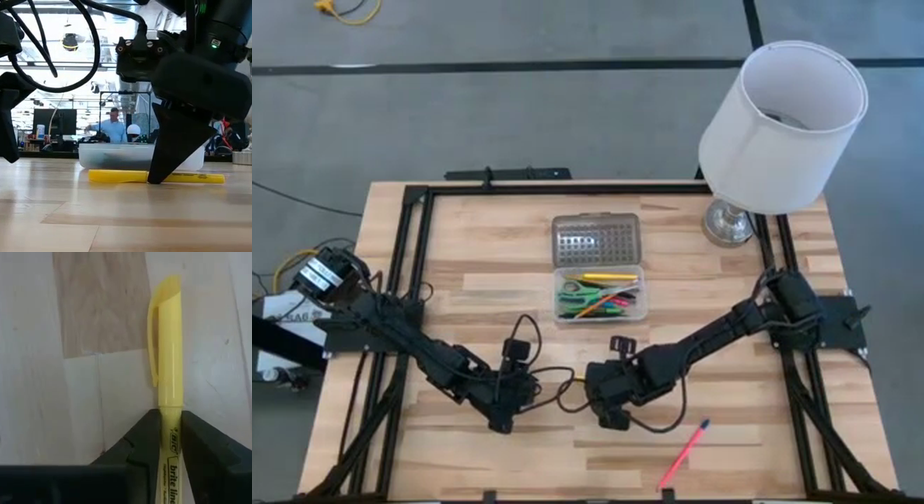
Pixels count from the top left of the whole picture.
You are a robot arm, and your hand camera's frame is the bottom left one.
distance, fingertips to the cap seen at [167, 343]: 4 centimeters
